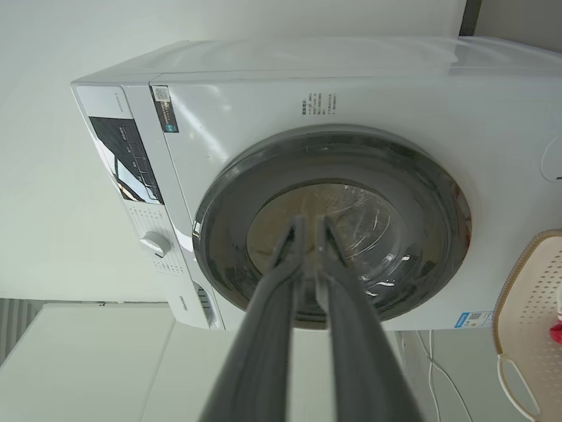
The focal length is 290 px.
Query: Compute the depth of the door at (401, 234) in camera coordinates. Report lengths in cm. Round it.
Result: ~52 cm
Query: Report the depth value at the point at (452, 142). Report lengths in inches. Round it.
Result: ~16 in
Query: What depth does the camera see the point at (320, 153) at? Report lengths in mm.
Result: ~392 mm
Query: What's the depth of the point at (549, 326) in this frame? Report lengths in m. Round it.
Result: ~0.51 m
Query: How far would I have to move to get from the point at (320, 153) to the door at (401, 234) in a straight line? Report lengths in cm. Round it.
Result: ~25 cm
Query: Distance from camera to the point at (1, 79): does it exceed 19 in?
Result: yes
